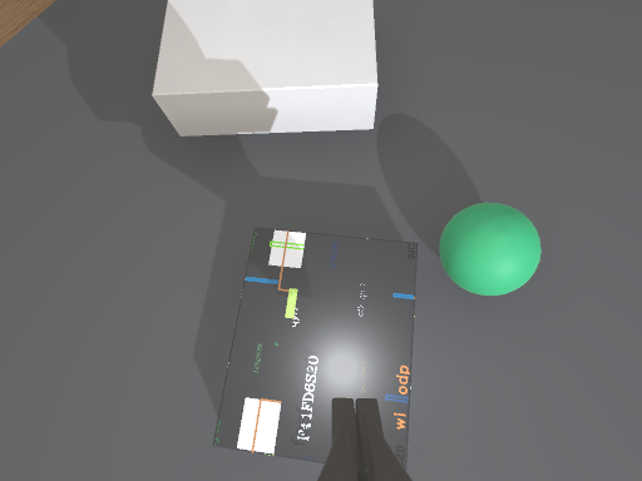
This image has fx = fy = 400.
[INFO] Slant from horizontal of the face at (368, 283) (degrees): 0°
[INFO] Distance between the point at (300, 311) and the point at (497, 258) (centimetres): 8.7cm
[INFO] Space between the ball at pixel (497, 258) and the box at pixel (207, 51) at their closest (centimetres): 7.3cm
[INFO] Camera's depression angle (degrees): 71°
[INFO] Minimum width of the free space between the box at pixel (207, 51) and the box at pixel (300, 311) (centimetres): 6.7cm
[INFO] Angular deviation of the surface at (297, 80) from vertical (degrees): 89°
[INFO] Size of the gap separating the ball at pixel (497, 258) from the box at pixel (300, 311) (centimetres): 1.0cm
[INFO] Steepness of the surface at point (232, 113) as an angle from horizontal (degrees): 90°
